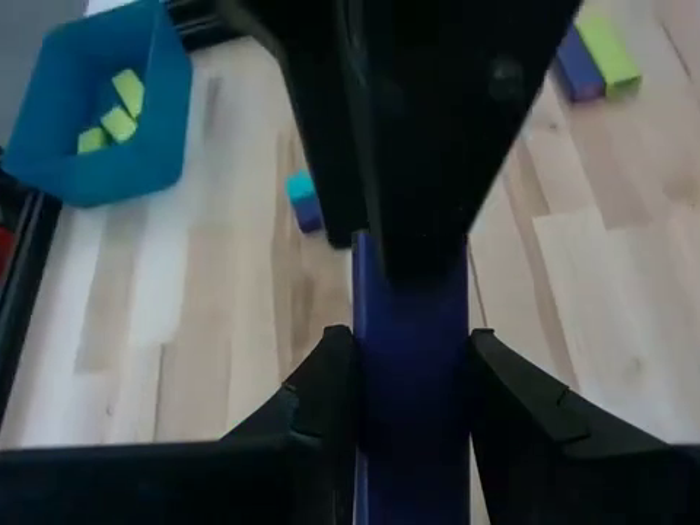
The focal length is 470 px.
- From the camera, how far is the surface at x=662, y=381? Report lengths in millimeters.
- Around 252 millimeters
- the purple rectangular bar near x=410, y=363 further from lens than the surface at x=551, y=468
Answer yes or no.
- Yes
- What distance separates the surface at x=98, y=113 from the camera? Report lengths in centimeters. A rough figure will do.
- Around 50 centimeters
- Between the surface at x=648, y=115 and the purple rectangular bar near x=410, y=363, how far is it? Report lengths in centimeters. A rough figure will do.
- Around 34 centimeters
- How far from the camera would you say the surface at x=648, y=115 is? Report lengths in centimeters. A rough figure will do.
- Around 33 centimeters
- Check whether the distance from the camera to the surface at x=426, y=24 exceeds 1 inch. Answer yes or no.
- Yes
